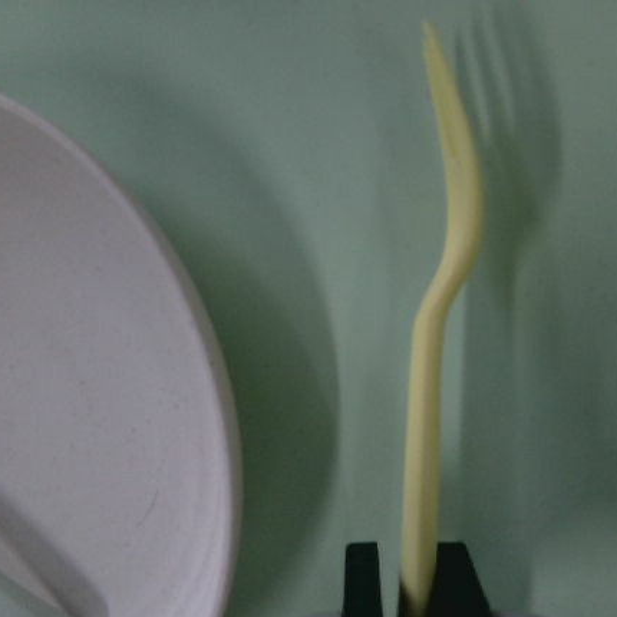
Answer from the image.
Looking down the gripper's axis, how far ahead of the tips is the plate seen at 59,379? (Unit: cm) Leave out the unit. 4.4
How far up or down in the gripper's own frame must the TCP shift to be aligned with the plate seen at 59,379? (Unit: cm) up: 4.3
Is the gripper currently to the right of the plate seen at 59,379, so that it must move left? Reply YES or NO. YES
